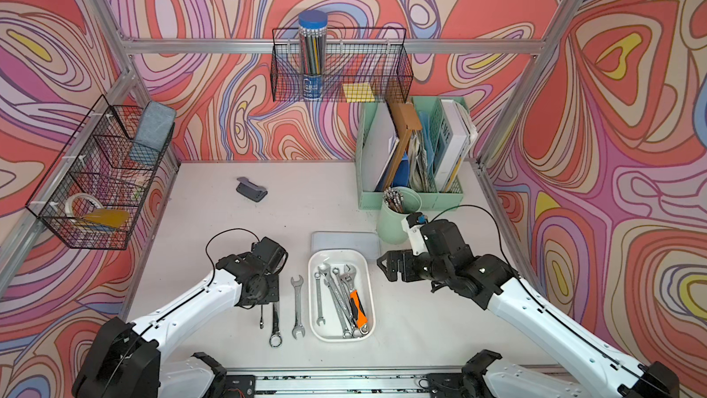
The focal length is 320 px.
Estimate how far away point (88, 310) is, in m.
0.81
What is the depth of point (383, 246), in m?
1.00
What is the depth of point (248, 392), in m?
0.74
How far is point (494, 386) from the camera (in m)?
0.62
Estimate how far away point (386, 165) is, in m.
0.96
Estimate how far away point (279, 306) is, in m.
0.88
